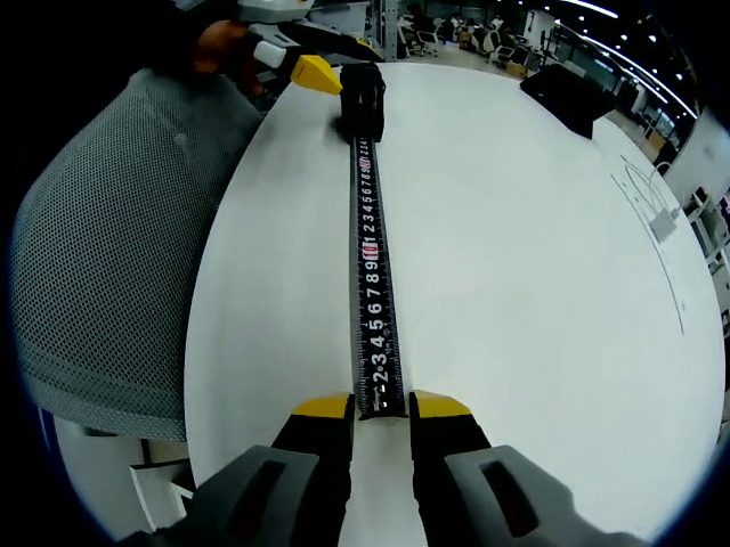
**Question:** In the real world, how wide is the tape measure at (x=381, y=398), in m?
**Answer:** 0.024 m

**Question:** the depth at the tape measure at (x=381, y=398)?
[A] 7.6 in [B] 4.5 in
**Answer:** B

